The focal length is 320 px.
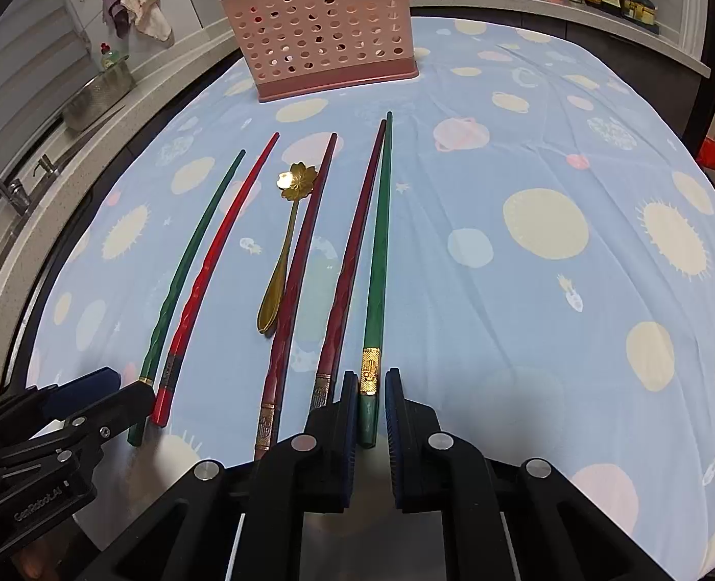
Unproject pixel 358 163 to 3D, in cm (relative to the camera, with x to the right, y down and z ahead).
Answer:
(0.0, -8.5, 20.1)

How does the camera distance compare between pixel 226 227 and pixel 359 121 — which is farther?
pixel 359 121

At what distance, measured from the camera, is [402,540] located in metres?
0.09

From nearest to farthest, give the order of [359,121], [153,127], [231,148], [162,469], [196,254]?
[162,469]
[196,254]
[359,121]
[231,148]
[153,127]

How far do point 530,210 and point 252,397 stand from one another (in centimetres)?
17.3

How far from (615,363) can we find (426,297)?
0.10 m

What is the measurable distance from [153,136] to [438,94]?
0.46 metres

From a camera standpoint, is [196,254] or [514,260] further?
[196,254]

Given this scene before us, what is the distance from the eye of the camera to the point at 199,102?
0.38 meters

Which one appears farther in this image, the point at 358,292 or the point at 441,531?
the point at 358,292

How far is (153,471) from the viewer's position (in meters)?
0.12

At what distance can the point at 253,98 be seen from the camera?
32.6 centimetres

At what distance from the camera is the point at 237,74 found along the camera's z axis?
1.397 feet

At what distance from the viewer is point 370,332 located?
13.6 cm

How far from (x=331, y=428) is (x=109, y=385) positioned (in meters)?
0.16

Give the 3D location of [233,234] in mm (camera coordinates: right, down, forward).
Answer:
(-80, -36, 191)

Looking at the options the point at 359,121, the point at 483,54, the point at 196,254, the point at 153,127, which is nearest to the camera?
the point at 196,254

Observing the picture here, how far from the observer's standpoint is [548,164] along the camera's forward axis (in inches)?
6.78

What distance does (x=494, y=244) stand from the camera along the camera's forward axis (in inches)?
5.81

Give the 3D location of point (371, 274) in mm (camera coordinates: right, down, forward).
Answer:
(7, -7, 152)

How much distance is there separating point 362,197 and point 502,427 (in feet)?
0.47

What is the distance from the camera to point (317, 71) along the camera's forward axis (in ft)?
0.91
